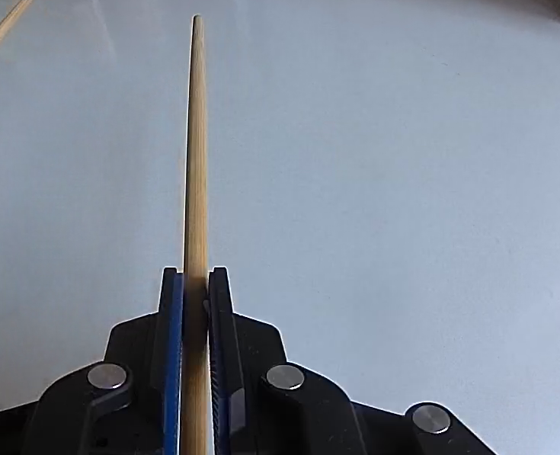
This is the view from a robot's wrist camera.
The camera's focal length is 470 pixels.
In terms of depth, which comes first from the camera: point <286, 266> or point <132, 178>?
Point <286, 266>.

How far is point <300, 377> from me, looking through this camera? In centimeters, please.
About 8.3cm.

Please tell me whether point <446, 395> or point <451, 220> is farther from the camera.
Point <451, 220>.

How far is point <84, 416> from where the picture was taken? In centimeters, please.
About 6.6cm.

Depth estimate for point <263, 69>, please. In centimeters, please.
About 28.3cm.

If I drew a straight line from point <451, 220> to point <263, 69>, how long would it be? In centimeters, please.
About 15.0cm.

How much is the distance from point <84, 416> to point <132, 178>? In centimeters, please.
About 18.0cm.

